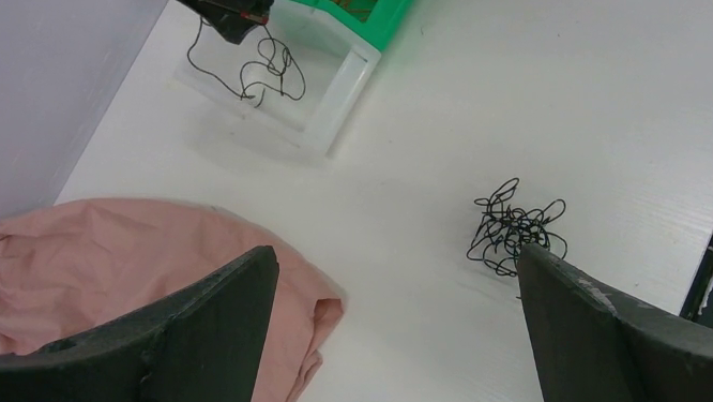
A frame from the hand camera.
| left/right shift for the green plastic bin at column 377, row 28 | Left: 2.1 cm. |
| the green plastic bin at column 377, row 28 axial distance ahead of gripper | 33.2 cm. |
